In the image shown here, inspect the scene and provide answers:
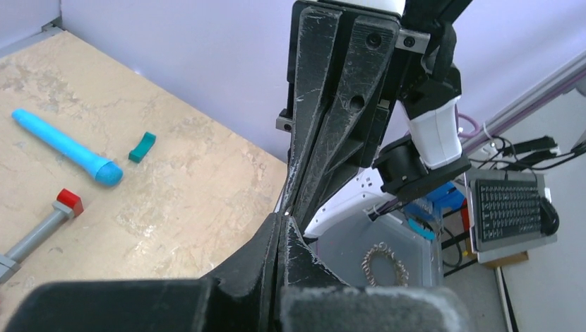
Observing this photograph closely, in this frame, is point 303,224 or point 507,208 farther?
point 507,208

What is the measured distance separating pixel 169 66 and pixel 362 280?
2.569 feet

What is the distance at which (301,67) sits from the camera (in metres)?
0.170

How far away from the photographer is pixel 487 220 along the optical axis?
622mm

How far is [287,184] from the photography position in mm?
167

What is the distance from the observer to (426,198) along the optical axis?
3.813 ft

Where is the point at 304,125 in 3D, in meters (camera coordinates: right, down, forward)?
(0.007, -0.023, 0.169)

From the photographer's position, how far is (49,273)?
0.508 metres

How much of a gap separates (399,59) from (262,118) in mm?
707

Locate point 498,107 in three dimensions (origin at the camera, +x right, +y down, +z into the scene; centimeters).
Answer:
(45.1, -13.0, 65.5)

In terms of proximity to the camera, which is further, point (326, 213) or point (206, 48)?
point (206, 48)

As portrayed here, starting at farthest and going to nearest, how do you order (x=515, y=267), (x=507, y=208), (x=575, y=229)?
(x=515, y=267), (x=575, y=229), (x=507, y=208)

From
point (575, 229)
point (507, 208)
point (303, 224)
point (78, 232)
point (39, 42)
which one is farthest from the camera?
point (575, 229)

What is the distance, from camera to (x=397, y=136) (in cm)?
78.4

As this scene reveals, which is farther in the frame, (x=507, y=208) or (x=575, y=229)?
(x=575, y=229)

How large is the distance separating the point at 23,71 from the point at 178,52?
0.336 meters

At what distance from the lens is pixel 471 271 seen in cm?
242.8

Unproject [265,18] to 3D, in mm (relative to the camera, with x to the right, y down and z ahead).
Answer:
(-61, -331, 685)

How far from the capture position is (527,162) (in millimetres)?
1185

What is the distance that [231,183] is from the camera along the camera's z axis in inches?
30.99

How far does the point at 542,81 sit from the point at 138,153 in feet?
2.819

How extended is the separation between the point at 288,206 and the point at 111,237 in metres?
0.557

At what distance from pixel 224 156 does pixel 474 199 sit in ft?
1.981
